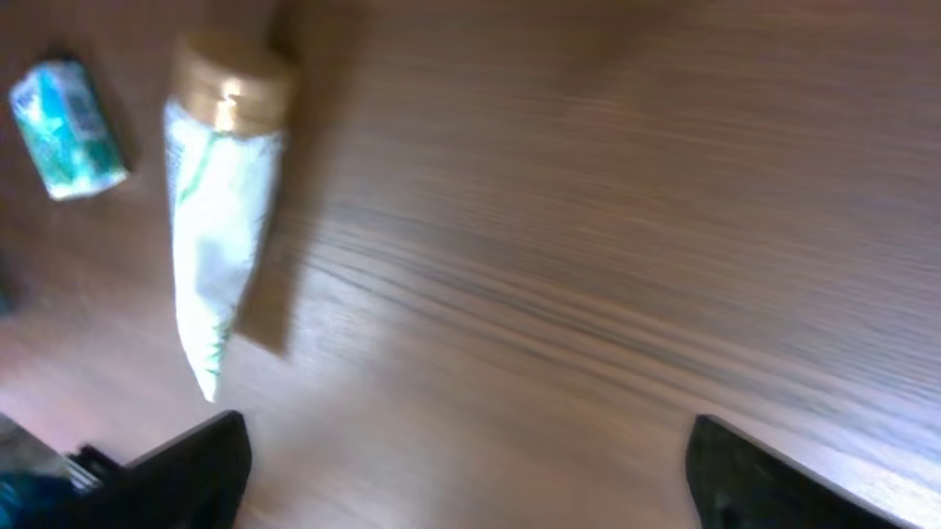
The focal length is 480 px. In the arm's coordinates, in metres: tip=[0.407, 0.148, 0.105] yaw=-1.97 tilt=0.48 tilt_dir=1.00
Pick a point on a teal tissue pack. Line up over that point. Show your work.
Teal tissue pack: pixel (56, 112)
Going straight down, the gripper lands at: (601, 261)
Offset right in the picture ≈ -0.347 m
Offset up in the picture ≈ 0.051 m
Picture right, in the arm's axes = (cos(yaw), sin(yaw)) = (cos(-1.97), sin(-1.97)) = (-0.389, -0.921)
Picture up, in the arm's axes = (-sin(yaw), cos(yaw)) = (0.921, -0.389)
Move = offset right * picture right + offset up * picture up = -0.347 * (-0.389, -0.921) + 0.051 * (0.921, -0.389) = (0.182, 0.300) m
Goal = tip + move = (0.407, 0.148) + (0.182, 0.300) = (0.589, 0.448) m
Distance to move = sqrt(0.182^2 + 0.300^2) = 0.351 m
Already lined up (within 0.02 m)? 0.351 >= 0.02, so no
